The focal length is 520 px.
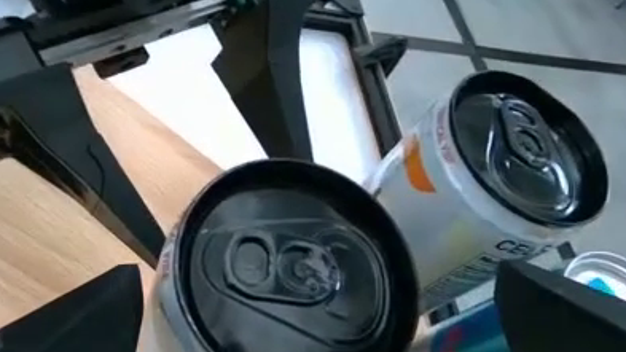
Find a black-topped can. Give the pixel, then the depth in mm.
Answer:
(295,279), 108 mm

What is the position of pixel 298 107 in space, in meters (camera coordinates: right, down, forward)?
(-0.006, -0.026, 0.203)

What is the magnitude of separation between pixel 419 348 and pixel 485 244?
8.8cm

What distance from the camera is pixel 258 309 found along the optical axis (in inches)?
4.02

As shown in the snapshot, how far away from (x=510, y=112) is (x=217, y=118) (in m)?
0.374

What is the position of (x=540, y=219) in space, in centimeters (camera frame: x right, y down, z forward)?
(6.2, 1.2, 14.6)

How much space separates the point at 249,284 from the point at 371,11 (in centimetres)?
213.2

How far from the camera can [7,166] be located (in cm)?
25.2

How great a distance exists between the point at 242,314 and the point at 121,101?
0.234m

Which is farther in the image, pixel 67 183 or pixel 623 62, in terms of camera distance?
pixel 623 62

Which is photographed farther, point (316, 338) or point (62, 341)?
point (316, 338)

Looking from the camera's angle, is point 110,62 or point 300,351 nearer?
point 300,351

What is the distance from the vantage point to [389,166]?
0.177m

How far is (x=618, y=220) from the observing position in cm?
199.1

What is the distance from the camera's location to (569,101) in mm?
2282

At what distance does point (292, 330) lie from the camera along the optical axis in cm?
10.2

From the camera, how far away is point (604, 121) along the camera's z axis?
2.299m

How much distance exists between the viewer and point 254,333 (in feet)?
0.326
